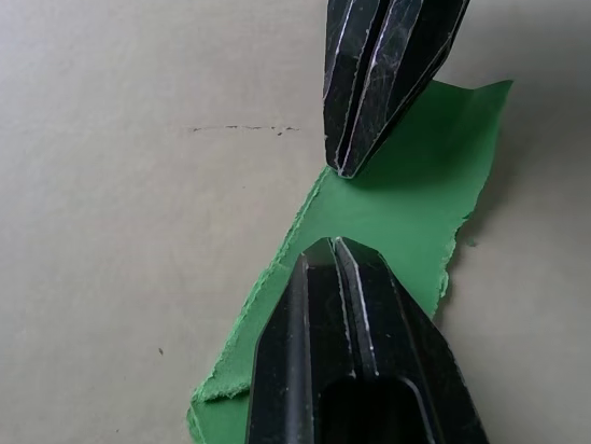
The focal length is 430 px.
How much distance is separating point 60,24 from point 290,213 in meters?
0.110

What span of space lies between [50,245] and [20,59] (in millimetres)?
72

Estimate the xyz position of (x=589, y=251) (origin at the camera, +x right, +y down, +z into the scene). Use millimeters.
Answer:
(76, 8, 108)

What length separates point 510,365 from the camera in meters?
0.094

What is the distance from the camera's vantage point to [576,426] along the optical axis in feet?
0.288

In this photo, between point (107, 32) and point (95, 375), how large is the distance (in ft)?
0.376

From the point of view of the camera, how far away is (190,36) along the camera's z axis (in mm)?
147

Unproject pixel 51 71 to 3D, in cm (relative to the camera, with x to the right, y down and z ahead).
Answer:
(-7.9, -4.9, 13.7)

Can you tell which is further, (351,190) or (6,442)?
(351,190)

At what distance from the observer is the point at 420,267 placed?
103 millimetres

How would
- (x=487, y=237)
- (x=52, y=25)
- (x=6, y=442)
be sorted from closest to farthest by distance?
(x=6, y=442)
(x=487, y=237)
(x=52, y=25)

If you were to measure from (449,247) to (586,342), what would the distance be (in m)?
0.038

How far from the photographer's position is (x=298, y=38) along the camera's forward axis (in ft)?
0.476

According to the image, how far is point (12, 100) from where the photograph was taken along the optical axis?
0.430ft

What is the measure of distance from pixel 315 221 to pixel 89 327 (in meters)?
0.059

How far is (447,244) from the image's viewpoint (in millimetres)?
106

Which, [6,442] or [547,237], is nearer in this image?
[6,442]

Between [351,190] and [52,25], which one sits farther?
[52,25]

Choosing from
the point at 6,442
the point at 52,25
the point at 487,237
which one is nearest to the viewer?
the point at 6,442

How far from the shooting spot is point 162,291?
3.96 inches

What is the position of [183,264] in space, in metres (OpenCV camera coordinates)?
(-0.027, 0.010, 0.104)

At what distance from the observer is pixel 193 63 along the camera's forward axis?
0.461 ft

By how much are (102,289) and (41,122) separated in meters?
0.061
